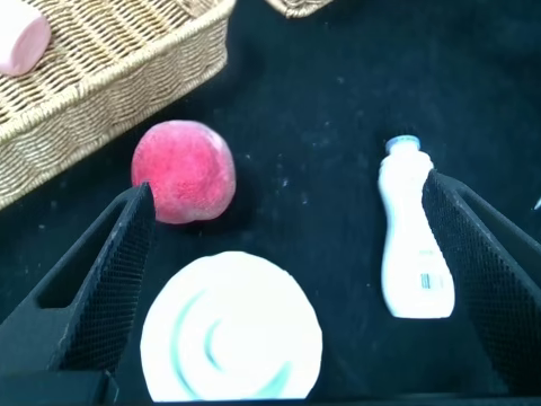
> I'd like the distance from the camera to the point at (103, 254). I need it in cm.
Approximately 8.7 cm.
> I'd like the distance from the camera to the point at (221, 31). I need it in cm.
Approximately 27.3 cm.
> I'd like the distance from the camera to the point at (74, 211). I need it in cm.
Approximately 25.2 cm.
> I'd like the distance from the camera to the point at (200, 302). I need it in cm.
Approximately 21.8 cm.
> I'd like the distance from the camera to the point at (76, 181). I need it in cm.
Approximately 25.9 cm.
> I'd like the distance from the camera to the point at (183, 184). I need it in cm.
Approximately 20.7 cm.
